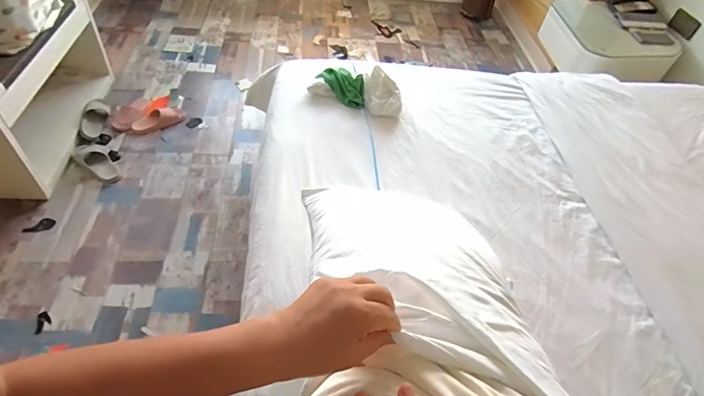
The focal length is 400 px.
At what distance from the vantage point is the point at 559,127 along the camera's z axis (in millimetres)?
1356

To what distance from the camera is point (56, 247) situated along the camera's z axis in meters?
1.392

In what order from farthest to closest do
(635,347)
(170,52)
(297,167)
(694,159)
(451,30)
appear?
(451,30)
(170,52)
(694,159)
(297,167)
(635,347)

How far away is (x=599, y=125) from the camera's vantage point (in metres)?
1.320

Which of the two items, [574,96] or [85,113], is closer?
[574,96]

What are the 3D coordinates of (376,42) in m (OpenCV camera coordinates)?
(0.149, -0.952, 2.453)

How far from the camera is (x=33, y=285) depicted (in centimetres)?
132.3

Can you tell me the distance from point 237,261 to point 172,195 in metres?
0.426

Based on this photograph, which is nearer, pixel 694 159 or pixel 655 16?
pixel 694 159

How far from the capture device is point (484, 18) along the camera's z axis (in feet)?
8.551

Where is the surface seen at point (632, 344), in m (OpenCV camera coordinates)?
(0.638, 0.334, 0.912)

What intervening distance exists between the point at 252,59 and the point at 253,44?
144 mm

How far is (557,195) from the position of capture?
118.8 centimetres

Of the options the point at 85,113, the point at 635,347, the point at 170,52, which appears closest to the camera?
the point at 635,347

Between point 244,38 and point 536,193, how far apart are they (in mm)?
1905

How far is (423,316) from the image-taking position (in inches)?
18.11

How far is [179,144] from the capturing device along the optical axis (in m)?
1.776

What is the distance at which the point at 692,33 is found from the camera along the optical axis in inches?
65.46

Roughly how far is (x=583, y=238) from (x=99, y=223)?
161.0 cm

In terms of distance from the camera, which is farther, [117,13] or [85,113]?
[117,13]

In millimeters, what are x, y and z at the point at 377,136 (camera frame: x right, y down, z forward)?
(79, -195, 1263)

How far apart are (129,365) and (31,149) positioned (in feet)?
5.074

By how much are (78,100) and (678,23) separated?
8.510 feet
